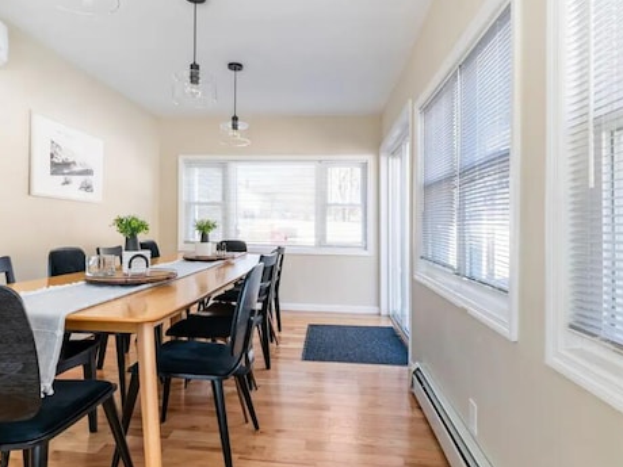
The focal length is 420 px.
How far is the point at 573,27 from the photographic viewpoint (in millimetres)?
1201

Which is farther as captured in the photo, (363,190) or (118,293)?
(363,190)

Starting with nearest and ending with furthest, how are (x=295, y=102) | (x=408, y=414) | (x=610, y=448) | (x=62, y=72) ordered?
(x=610, y=448), (x=408, y=414), (x=62, y=72), (x=295, y=102)

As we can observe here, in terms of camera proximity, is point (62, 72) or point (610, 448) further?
point (62, 72)

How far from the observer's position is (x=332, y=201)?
555cm

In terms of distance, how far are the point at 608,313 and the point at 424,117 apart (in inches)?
84.6

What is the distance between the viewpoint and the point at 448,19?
243 centimetres

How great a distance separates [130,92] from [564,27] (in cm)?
432

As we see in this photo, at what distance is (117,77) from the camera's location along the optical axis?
13.3 ft

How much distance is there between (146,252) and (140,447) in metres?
0.97

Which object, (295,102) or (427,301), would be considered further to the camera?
(295,102)

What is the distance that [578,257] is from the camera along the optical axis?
1170 millimetres

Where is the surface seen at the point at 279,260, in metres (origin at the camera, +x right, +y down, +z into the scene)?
(-0.29, 0.24, 3.75)

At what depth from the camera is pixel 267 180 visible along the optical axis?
18.2ft

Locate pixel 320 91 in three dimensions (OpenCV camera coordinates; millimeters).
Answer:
(74, -1482, 4517)

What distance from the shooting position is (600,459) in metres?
1.01

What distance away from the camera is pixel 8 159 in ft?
9.60

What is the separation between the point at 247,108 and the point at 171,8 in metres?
2.34

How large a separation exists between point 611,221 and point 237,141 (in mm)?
3523

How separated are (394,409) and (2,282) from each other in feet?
9.07

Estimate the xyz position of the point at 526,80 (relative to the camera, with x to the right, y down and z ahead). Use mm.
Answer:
(678, -487, 1448)

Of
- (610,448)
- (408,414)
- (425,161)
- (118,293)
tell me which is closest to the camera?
(610,448)

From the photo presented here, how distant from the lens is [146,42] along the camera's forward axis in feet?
10.8
